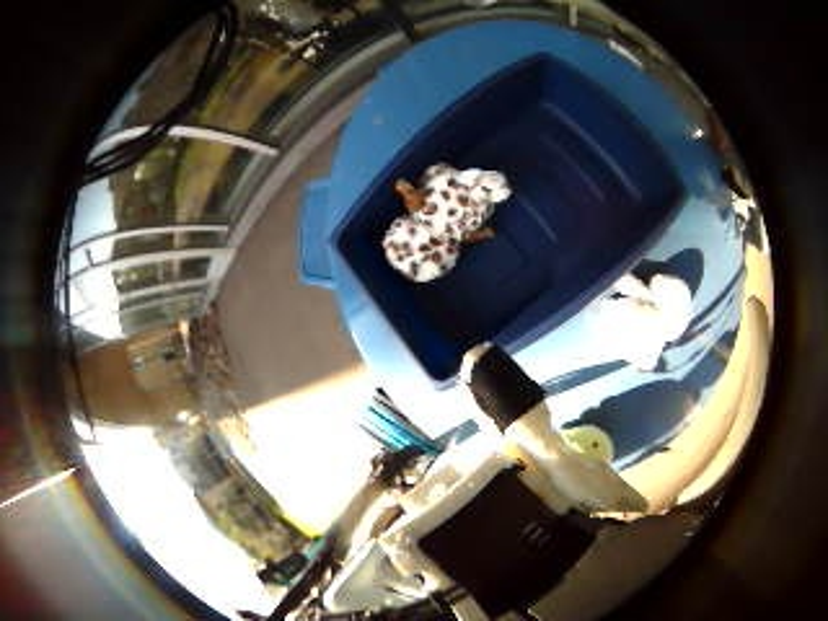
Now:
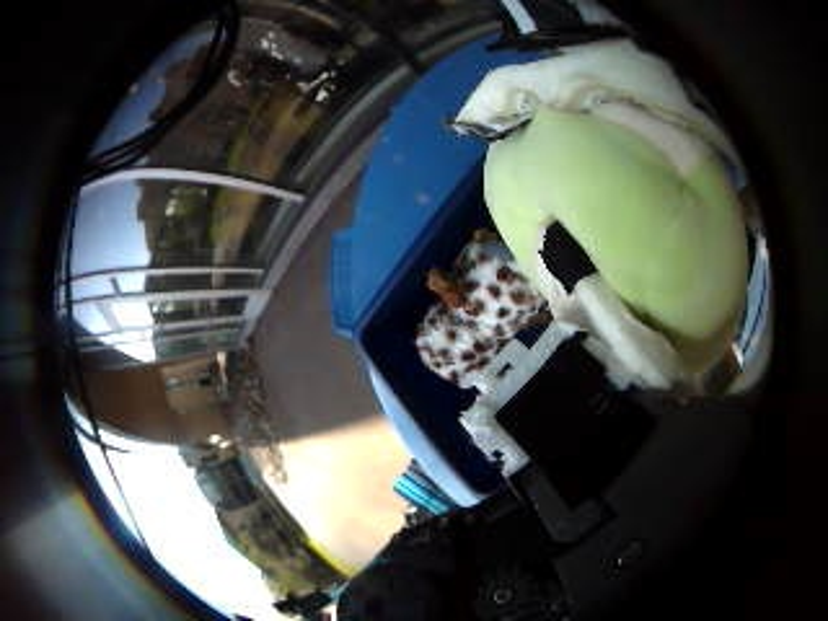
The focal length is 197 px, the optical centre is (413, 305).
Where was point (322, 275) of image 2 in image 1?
[289, 231]
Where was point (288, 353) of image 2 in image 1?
[252, 314]
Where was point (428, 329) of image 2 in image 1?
[394, 230]
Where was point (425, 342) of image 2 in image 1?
[391, 240]
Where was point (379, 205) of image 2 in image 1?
[359, 147]
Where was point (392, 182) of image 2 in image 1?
[373, 128]
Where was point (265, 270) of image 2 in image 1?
[230, 227]
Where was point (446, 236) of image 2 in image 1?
[413, 160]
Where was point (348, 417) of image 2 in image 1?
[313, 376]
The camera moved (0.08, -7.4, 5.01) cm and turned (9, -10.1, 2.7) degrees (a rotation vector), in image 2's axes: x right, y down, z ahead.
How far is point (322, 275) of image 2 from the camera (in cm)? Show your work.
In image 1: (289, 231)
Lens distortion: too large to triangulate
Depth by eye ≈ 164.5 cm
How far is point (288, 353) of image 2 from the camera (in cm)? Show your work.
In image 1: (252, 314)
Lens distortion: too large to triangulate
Depth by eye ≈ 218.3 cm
